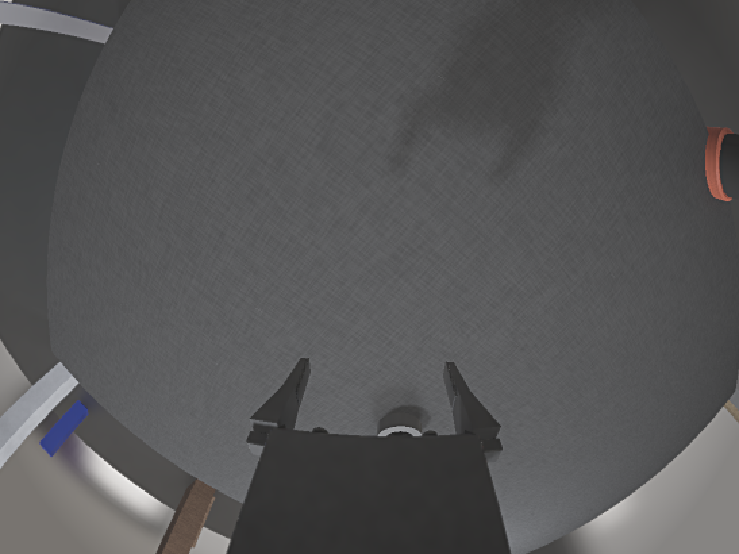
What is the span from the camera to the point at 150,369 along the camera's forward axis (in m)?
0.29

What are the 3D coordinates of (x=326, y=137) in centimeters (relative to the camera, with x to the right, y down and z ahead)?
(-3.1, -9.8, 19.1)

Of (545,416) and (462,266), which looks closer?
(462,266)

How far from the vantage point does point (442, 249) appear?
21.8 centimetres

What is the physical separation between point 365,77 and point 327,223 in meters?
0.11

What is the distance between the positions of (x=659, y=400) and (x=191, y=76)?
2.441 feet

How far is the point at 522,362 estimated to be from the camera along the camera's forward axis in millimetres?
257

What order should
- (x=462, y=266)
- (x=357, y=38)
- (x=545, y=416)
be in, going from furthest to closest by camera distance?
(x=545, y=416), (x=462, y=266), (x=357, y=38)

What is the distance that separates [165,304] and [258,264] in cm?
12.8

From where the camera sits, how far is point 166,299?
0.25 meters

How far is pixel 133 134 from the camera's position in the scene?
0.619 feet

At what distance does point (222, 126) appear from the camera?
0.619ft

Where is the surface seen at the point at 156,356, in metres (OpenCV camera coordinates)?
(-0.256, 0.098, 0.284)

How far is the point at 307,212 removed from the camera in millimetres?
213

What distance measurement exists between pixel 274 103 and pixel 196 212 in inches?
4.37

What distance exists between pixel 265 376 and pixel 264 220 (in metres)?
0.16

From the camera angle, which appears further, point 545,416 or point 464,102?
point 545,416

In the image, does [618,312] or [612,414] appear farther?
[612,414]

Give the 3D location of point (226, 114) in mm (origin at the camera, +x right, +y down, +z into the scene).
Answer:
(-111, -124, 185)

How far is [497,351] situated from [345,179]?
202 millimetres

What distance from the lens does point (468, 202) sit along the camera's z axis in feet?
0.67

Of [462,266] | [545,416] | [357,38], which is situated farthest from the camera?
[545,416]

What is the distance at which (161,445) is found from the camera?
374 mm
